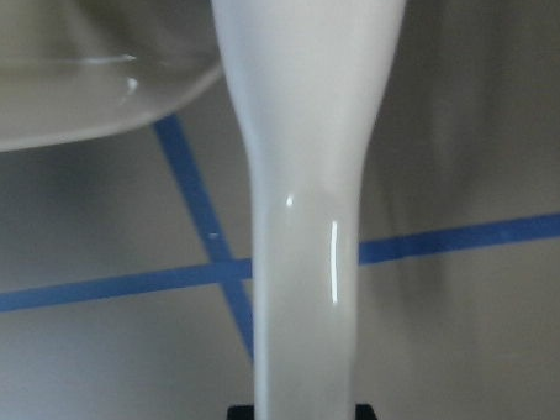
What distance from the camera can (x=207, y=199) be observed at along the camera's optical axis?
212 mm

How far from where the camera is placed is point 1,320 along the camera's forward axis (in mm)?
266

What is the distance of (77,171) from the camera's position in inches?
8.33

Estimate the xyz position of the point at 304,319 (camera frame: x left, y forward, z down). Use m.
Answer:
(-0.005, 0.126, 0.024)

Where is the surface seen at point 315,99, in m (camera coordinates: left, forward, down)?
(-0.007, 0.121, -0.023)

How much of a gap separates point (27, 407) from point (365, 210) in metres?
0.219

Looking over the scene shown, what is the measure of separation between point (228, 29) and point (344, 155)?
1.47 inches

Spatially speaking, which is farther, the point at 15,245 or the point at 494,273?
the point at 15,245

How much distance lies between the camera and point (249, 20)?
4.76 inches

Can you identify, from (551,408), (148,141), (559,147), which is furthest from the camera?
(551,408)

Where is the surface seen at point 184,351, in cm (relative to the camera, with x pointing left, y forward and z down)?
(4.4, 25.6, 6.4)

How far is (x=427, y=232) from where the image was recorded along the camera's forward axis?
20.3cm

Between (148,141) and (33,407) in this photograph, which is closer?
(148,141)

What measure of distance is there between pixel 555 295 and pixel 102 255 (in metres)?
0.176

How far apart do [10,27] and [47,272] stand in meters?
0.105

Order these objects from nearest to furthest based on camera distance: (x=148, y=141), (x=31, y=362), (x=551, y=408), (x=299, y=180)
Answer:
1. (x=299, y=180)
2. (x=148, y=141)
3. (x=551, y=408)
4. (x=31, y=362)

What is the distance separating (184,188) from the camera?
0.688 feet

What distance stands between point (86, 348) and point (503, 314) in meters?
0.185

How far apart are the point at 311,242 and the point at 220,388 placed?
0.167 meters

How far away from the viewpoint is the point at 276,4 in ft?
0.388

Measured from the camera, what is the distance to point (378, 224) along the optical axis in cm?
20.4

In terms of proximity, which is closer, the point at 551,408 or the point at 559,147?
the point at 559,147

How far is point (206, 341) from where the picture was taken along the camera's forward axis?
0.251 metres
